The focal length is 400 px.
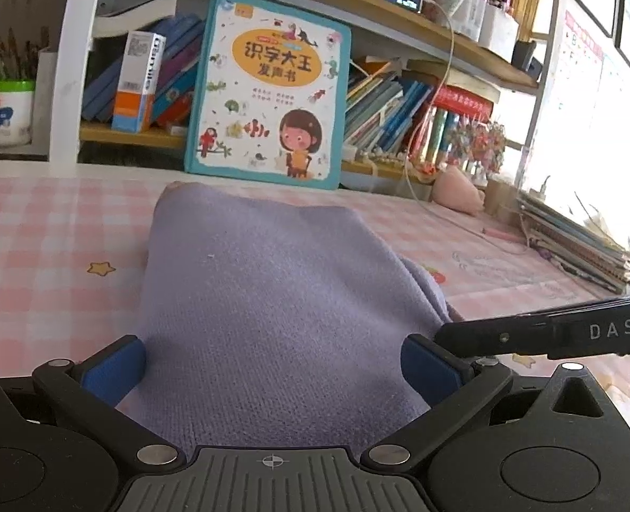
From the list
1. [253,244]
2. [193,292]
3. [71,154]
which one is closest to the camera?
[193,292]

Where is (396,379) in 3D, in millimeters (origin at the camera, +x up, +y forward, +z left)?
(-49, 151, -33)

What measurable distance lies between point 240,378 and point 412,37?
2.572 feet

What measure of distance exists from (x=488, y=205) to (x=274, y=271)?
2.450 feet

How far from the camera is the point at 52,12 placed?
527 millimetres

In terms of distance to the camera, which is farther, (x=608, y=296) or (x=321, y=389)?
(x=608, y=296)

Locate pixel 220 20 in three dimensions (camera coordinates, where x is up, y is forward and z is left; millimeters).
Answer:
(342, 491, 131)

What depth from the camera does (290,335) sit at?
158mm

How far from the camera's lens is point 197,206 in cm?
22.9

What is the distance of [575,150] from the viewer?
1.432 m

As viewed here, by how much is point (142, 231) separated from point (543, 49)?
968mm

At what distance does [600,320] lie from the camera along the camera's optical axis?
0.129m

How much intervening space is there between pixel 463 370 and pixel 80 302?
0.212 m

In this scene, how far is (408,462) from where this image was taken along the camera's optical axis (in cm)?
5.9

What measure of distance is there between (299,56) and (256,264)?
18.97 inches

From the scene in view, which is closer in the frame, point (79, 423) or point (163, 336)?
point (79, 423)

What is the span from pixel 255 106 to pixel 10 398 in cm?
53.8

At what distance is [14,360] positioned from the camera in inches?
5.92

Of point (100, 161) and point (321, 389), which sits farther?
point (100, 161)

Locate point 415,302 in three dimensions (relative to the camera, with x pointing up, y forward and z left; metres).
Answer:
(-0.024, 0.199, -0.052)

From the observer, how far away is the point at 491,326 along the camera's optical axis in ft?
0.534

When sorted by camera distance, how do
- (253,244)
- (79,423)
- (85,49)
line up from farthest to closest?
(85,49) → (253,244) → (79,423)

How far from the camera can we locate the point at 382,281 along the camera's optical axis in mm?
211
